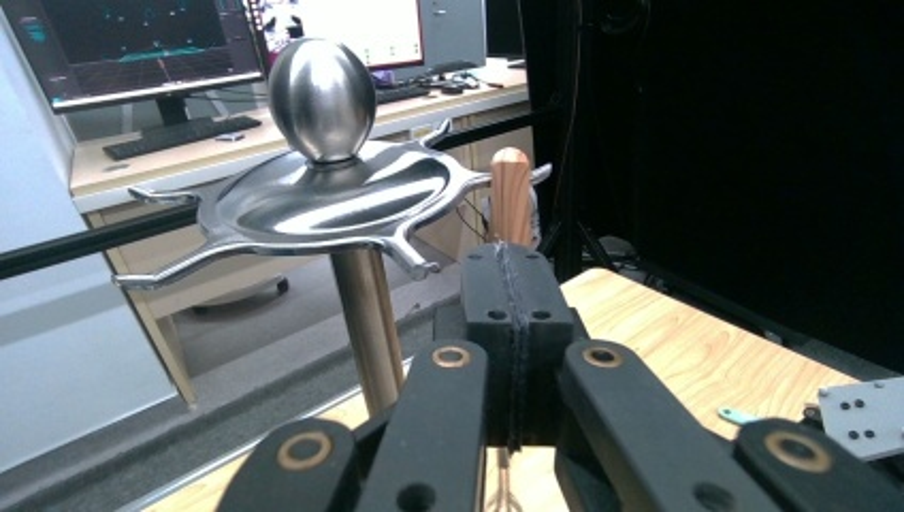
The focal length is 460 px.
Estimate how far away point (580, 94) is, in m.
1.449
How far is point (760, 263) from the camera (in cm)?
136.2
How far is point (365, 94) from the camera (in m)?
0.136
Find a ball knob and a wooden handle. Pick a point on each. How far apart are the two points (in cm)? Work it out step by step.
Ball knob: pixel (320, 86), depth ~ 12.9 cm
Wooden handle: pixel (510, 167), depth ~ 13.8 cm
Offset across the image ~ 5.8 cm
Depth offset = 13.8 - 12.9 = 0.9 cm
Total distance = sqrt(offset across the image**2 + depth offset**2) = sqrt(5.8**2 + 0.9**2) = 5.9 cm
